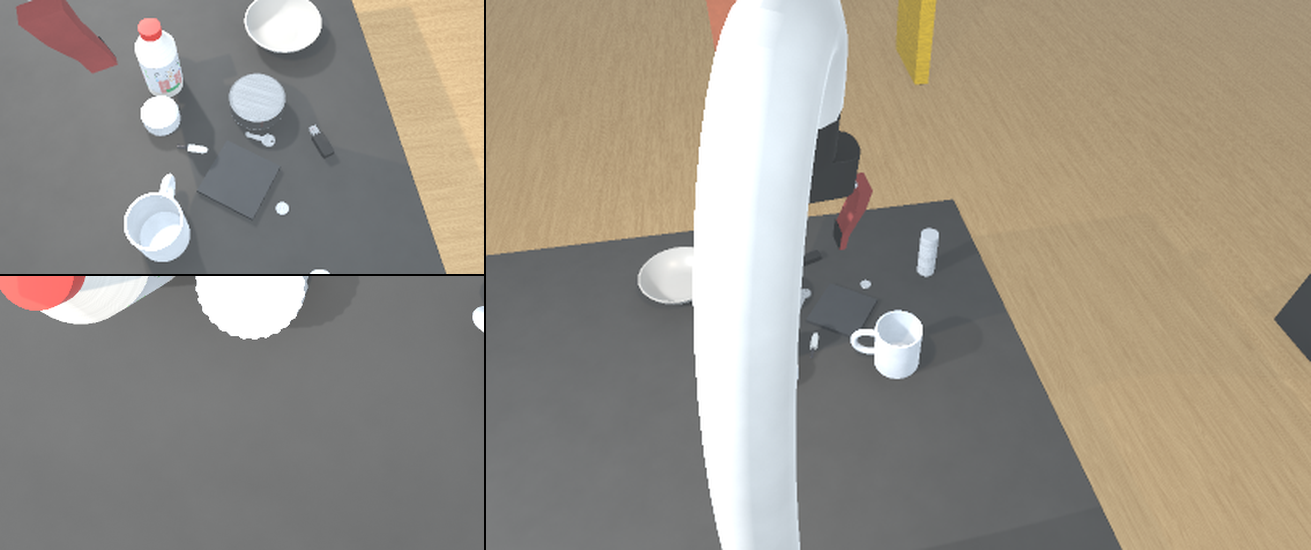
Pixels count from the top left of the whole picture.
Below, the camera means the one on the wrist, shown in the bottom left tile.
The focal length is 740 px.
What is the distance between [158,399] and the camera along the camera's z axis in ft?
1.422

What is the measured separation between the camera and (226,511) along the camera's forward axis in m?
0.450

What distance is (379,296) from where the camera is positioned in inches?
15.55

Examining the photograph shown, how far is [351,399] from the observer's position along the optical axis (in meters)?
0.416

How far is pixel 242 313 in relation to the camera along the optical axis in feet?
1.262

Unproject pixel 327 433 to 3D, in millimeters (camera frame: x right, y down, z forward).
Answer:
(49, 12, 425)

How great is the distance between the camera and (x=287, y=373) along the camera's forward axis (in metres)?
0.417

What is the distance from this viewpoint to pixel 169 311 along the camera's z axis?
16.37 inches

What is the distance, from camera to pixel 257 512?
0.447 m

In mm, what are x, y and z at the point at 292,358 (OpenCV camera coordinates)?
(28, -30, 414)

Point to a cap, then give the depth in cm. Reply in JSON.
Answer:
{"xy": [252, 282], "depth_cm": 37.9}
